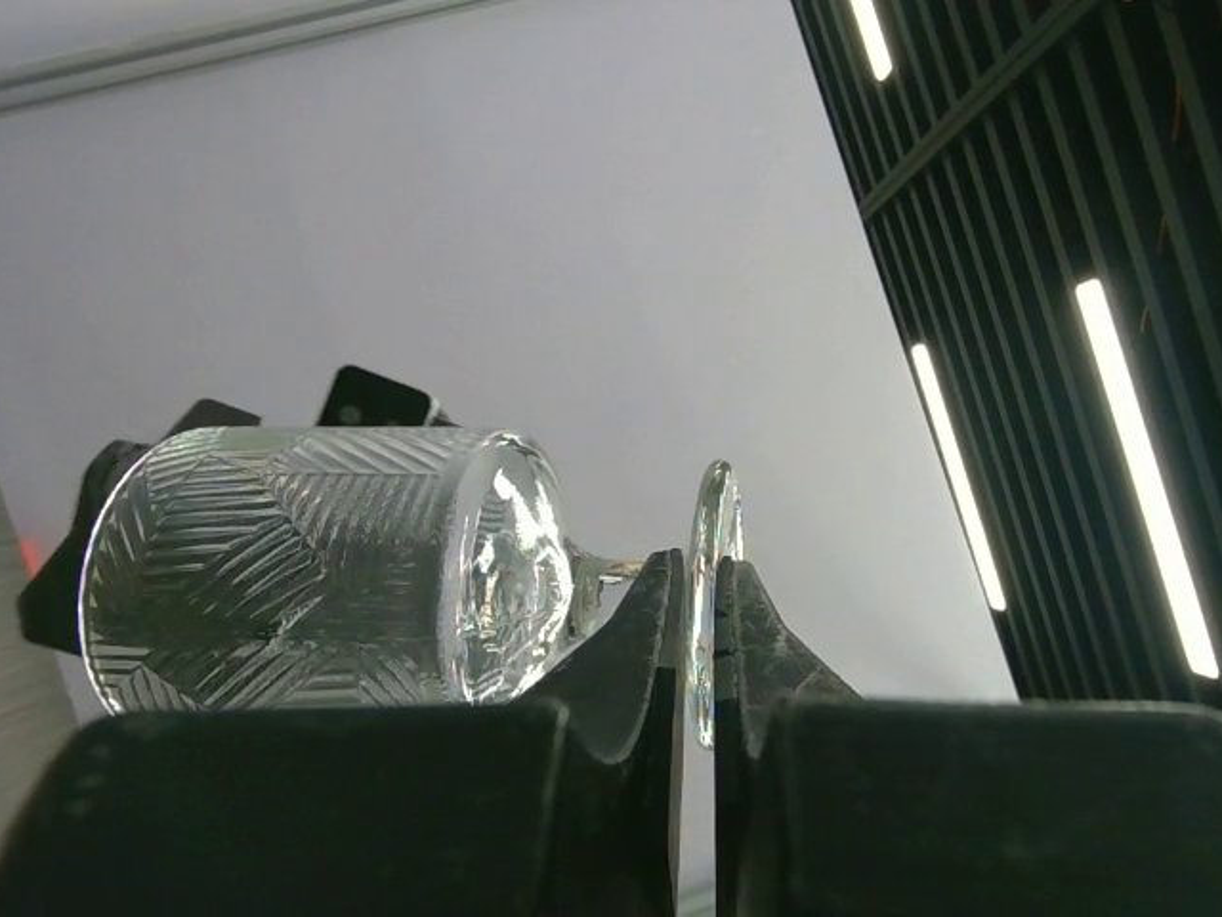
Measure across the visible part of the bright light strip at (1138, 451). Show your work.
Real span ~ 106.8 cm
Edge pixels: (1087, 281), (1206, 676)
Span in pixels = sqrt((1206 - 1087)**2 + (676 - 281)**2) = 413 px
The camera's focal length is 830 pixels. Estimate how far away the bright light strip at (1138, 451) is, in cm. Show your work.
Distance = focal length * real span / span in pixels = 830 * 106.8 / 413 = 214.6 cm
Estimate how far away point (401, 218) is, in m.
0.873
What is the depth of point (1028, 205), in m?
2.283
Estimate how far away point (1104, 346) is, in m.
2.099
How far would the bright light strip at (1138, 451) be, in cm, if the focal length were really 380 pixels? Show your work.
Distance = focal length * real span / span in pixels = 380 * 106.8 / 413 = 98.3 cm
